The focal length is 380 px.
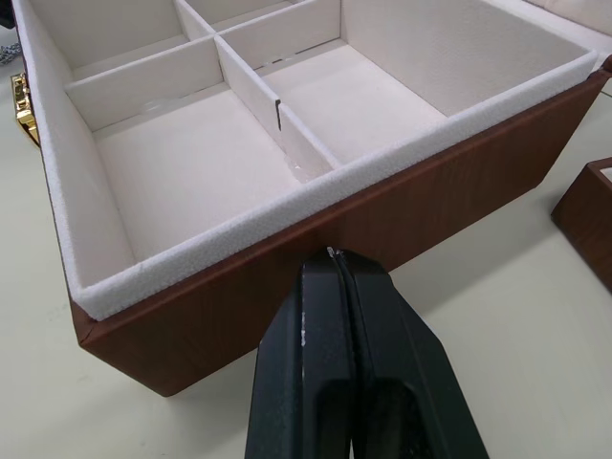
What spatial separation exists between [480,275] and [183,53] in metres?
0.172

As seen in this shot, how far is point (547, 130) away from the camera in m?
0.124

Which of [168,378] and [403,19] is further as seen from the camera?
[403,19]

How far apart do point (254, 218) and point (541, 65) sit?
12.1 cm

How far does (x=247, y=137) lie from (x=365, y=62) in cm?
8.6

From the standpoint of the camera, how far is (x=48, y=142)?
0.108 metres

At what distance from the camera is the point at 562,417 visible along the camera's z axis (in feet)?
0.362

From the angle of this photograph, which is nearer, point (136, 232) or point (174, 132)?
point (136, 232)

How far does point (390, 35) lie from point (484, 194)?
0.106m

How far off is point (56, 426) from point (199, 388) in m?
0.045

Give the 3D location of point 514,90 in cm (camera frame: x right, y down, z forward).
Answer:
(6.0, -4.0, 10.7)

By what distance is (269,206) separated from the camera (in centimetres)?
8.6

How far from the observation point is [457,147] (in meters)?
0.106

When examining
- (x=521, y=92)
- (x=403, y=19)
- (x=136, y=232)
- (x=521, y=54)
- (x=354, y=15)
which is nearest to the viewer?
(x=521, y=92)

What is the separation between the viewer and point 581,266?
0.457ft

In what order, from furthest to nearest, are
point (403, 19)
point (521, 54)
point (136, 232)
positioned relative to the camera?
point (403, 19), point (136, 232), point (521, 54)

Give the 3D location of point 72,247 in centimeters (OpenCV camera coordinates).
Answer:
(-5.4, 0.4, 8.6)

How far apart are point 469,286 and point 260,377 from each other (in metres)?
0.100

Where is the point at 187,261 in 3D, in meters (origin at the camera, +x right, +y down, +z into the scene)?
(-0.026, 0.007, 0.083)

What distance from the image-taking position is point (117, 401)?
12.0 centimetres

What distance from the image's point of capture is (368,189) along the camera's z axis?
9.8 cm

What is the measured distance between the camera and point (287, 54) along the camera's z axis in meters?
0.217
